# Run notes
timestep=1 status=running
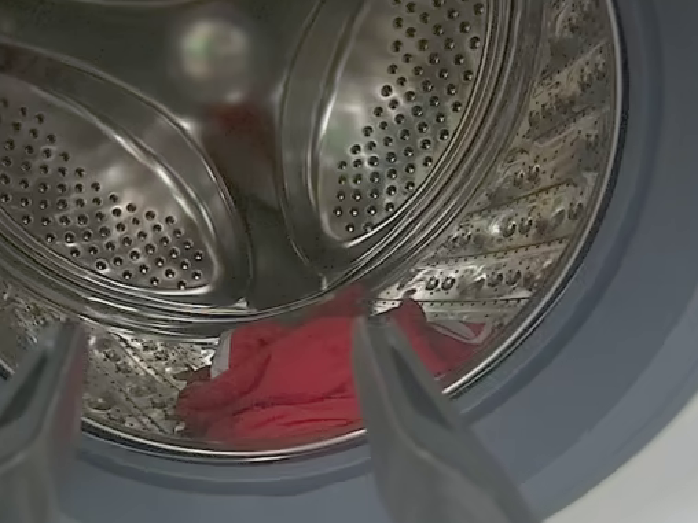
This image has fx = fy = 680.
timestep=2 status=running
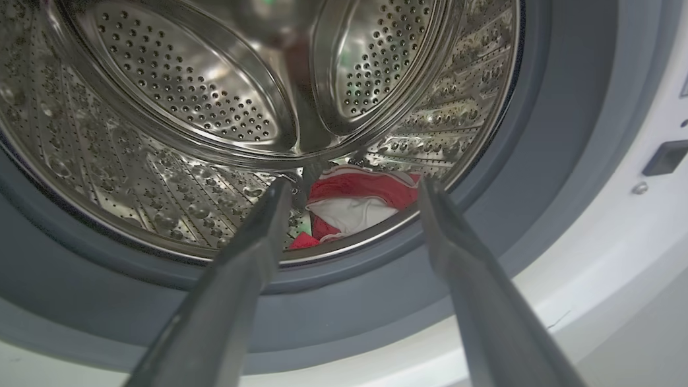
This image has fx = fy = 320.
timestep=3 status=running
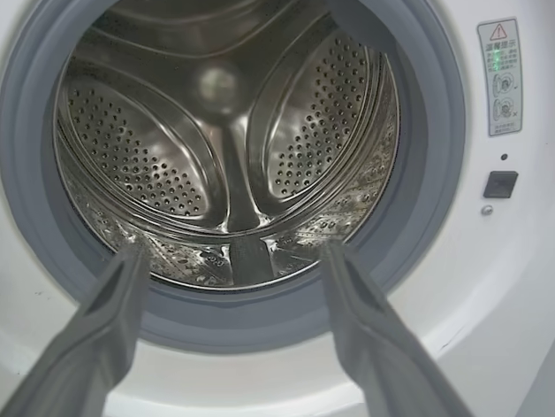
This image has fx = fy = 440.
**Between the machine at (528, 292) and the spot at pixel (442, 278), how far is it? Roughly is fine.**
It comes to 7 centimetres.

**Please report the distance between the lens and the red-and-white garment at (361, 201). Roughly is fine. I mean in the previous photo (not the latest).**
It's about 42 centimetres away.

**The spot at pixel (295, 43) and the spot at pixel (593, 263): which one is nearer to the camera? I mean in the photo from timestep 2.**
The spot at pixel (593, 263) is closer to the camera.

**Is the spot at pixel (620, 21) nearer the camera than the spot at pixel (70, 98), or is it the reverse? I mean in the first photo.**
That would be the spot at pixel (620, 21).

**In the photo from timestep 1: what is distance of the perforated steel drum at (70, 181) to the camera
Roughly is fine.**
Looks like 59 centimetres.

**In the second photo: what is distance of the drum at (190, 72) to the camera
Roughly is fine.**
Estimated at 48 centimetres.

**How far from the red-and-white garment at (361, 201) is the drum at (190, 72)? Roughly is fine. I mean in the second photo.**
It's about 32 centimetres.

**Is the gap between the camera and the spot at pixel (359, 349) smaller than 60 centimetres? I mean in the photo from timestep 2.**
Yes

